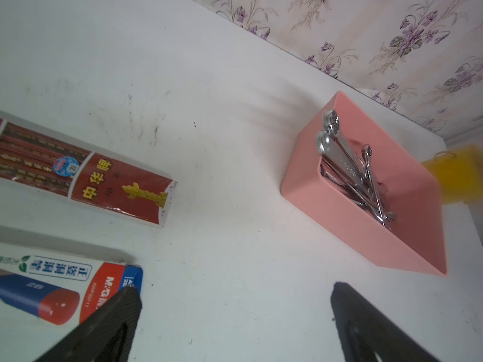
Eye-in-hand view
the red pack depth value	195 millimeters
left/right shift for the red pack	left 171 millimeters
